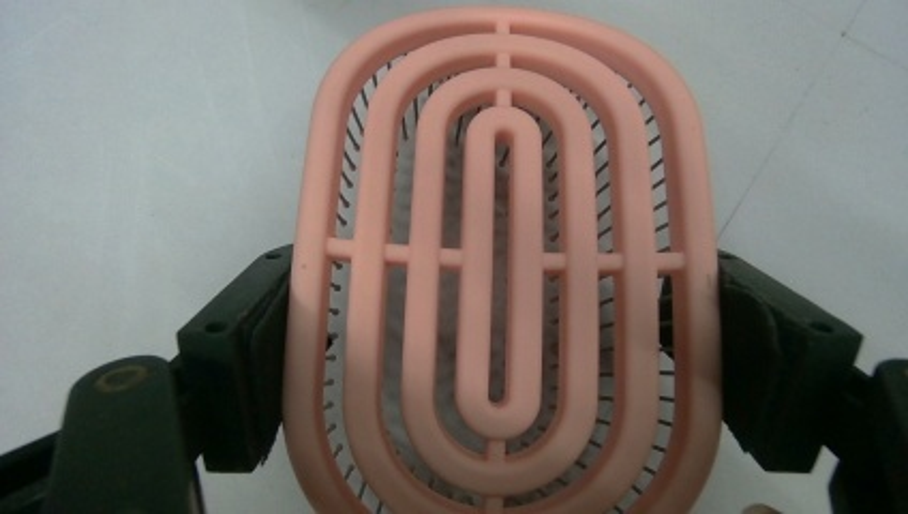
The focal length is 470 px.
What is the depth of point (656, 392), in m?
0.07
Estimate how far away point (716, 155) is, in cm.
12.1
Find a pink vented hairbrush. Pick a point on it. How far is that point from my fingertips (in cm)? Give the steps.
Where the fingertips would meet: at (489, 284), depth ≈ 11.2 cm
Pink vented hairbrush: at (532, 170), depth ≈ 7.9 cm
Forward = object depth - fingertip depth = 7.9 - 11.2 = -3.3 cm
Right of the fingertips ≈ 0.5 cm
Down from the fingertips ≈ -2.1 cm
Straight-line distance = √(forward² + right² + down²) = √((-3.3)² + 0.5² + (-2.1)²) = 3.9 cm
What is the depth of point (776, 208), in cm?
11.8
